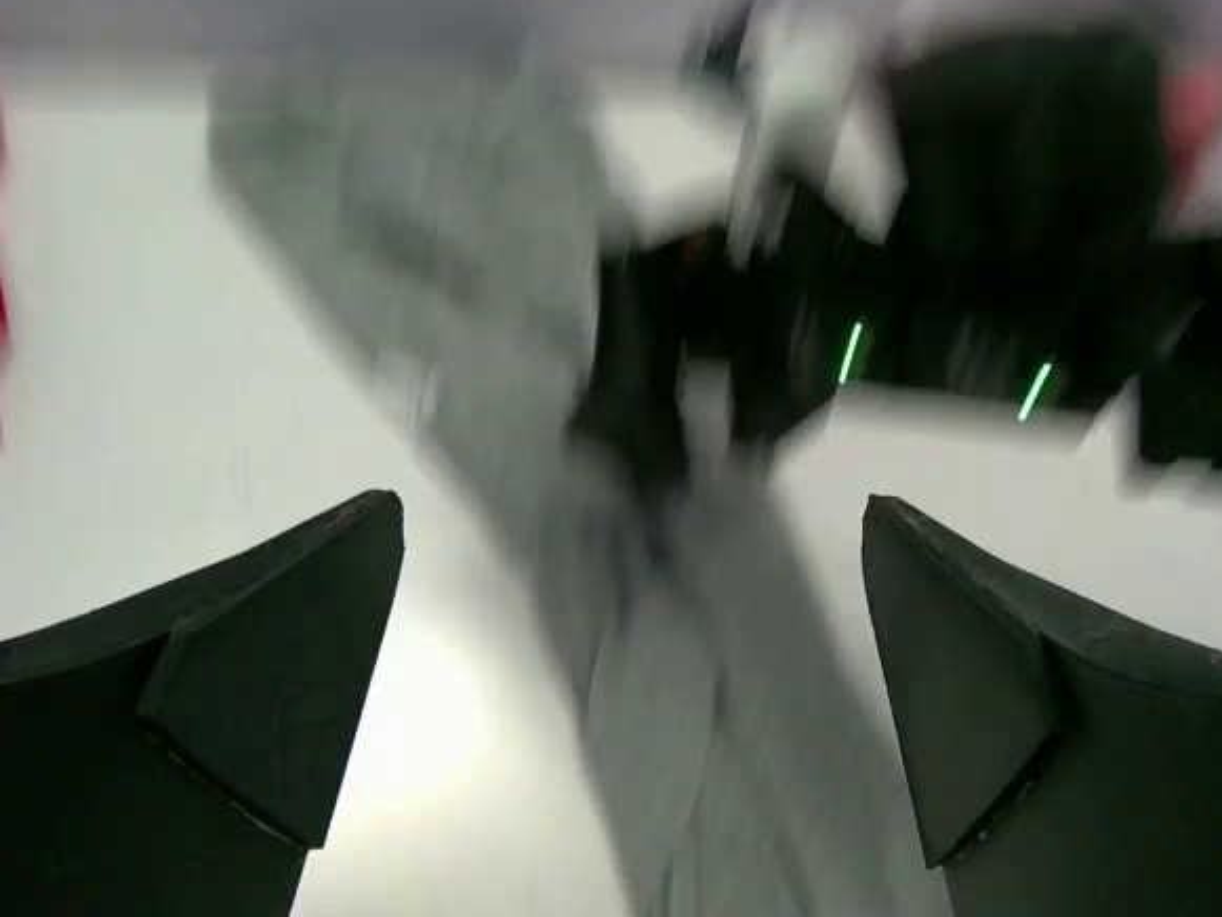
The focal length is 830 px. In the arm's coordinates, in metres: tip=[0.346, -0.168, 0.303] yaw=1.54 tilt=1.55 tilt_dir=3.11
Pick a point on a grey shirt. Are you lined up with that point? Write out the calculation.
Grey shirt: at (423, 266)
Going straight down, the gripper lands at: (434, 823)
Gap right in the picture ~ -0.062 m
Gap up in the picture ~ 0.299 m
Picture right, in the arm's axes = (cos(yaw), sin(yaw)) = (cos(1.54), sin(1.54)) = (0.031, 1.000)
Picture up, in the arm's axes = (-sin(yaw), cos(yaw)) = (-1.000, 0.031)
Move = gap right * picture right + gap up * picture up = -0.062 * (0.031, 1.000) + 0.299 * (-1.000, 0.031) = (-0.301, -0.053) m
Goal = tip + move = (0.346, -0.168) + (-0.301, -0.053) = (0.045, -0.221) m
Distance to move = sqrt((-0.301)**2 + (-0.053)**2) = 0.306 m
Lined up (within 0.02 m)? 0.306 >= 0.02, so no
